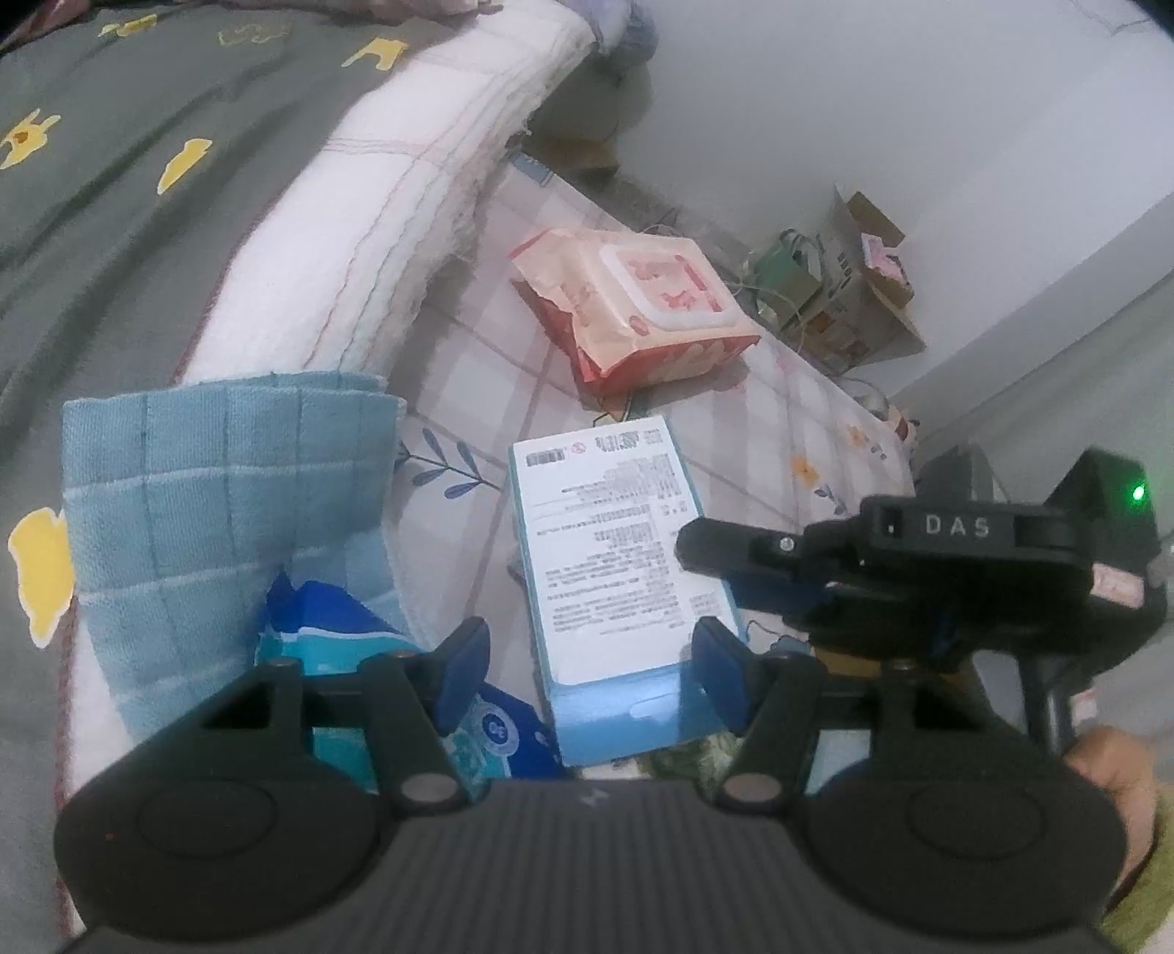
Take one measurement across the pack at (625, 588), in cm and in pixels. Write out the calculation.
Physical size ≈ 5.6 cm
Endpoints: (530, 609), (696, 574)
Size in pixels = √((696 − 530)² + (609 − 574)²) = 170 px
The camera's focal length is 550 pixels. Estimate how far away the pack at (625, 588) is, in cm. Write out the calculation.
Distance from the camera = focal length × physical size ÷ size in pixels = 550 × 5.6 ÷ 170 = 18.1 cm
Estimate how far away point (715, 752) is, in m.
0.227
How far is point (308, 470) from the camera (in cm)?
16.4
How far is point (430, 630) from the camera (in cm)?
21.9
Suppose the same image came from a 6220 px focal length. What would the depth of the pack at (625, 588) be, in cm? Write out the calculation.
Distance from the camera = focal length × physical size ÷ size in pixels = 6220 × 5.6 ÷ 170 = 204.9 cm
